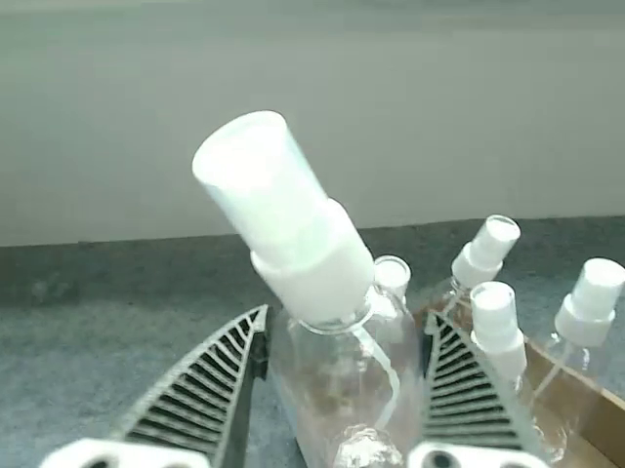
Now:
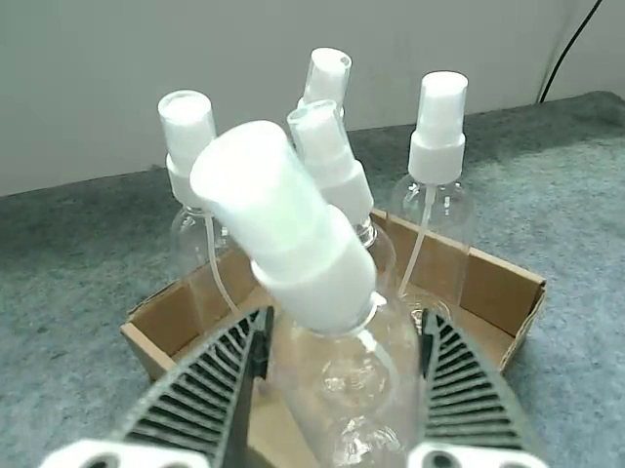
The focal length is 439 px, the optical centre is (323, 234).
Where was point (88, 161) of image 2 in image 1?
hidden
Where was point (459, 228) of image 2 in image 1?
[596, 382]
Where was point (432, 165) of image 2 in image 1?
[579, 330]
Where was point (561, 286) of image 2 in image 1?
out of view
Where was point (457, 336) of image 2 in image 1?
on the gripper
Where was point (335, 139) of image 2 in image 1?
[507, 321]
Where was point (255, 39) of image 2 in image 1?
[410, 139]
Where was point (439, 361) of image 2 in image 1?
on the gripper
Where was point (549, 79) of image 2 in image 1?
out of view
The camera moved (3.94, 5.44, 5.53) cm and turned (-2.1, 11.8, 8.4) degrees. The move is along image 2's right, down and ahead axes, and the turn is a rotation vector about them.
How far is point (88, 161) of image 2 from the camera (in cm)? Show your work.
In image 1: hidden, so can't triangulate
Estimated depth ~ 40.7 cm
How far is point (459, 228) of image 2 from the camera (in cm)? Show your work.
In image 1: (596, 382)
Lens distortion: small
Without the rotation = (596, 382) rotated by (2.1, -11.8, -8.4) degrees = (497, 320)
Disparity in y = 320 - 228 = 92 px
Pixels from centre = 320 - 234 = 86 px
Depth = (focal length * move down - pixels from centre * move ahead) / disparity = (439 * 5.44 - 86 * 5.53) / 92 = (2388.16 - 475.58) / 92 = 1912.58 / 92 = 20.8 cm
